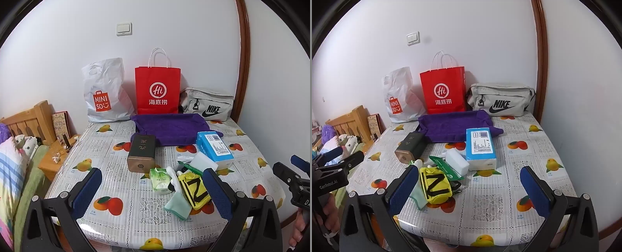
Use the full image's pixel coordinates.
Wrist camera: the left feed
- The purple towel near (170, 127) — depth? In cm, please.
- Looks like 57.4 centimeters.
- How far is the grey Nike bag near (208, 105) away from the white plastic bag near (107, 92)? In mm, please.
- That's roughly 528 millimeters.
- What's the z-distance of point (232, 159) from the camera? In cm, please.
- Point (232, 159) sits about 33.7 centimeters away.
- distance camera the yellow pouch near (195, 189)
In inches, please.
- 10.2 inches or so.
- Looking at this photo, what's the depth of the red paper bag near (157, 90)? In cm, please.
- Somewhere near 59.7 centimeters.
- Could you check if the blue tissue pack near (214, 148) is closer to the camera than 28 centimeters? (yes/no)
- No
